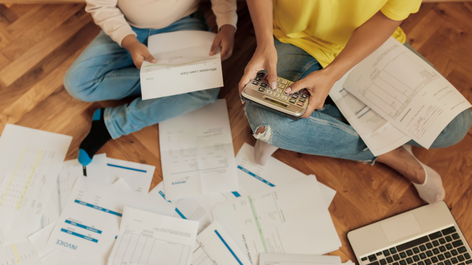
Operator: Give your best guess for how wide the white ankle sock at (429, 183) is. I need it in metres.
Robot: Approx. 0.073 m
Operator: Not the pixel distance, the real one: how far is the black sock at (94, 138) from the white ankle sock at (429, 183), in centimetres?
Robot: Approx. 94.7 cm
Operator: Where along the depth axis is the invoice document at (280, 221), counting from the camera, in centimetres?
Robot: Approx. 88.7 cm
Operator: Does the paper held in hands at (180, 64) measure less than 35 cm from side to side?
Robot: Yes
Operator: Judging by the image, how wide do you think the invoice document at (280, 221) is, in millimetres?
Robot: Approx. 184 mm
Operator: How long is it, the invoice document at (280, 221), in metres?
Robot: Approx. 0.323 m
